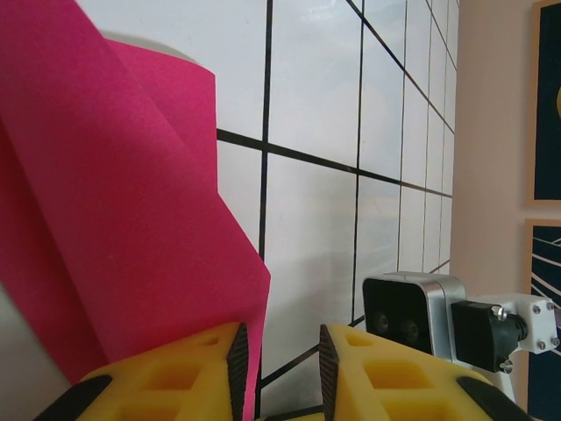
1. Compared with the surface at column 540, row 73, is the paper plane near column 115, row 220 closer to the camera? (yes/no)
yes
